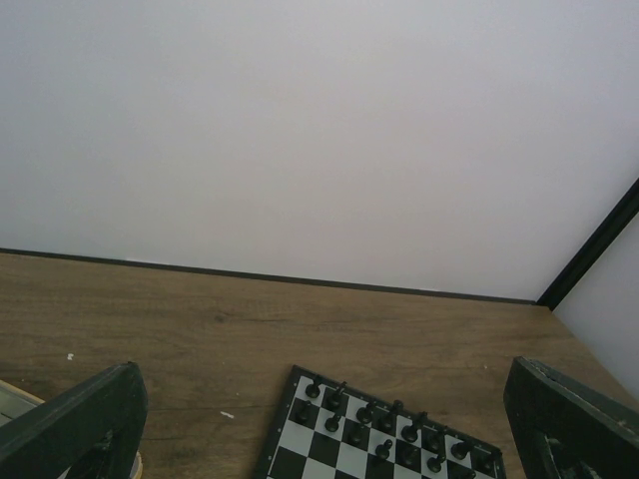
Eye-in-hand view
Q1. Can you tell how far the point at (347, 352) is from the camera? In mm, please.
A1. 563 mm

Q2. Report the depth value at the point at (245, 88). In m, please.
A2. 0.496 m

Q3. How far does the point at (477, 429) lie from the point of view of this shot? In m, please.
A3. 0.522 m

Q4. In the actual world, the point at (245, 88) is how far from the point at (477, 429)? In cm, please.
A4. 54.4 cm

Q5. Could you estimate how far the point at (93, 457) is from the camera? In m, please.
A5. 0.080 m

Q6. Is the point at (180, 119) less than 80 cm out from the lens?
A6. yes

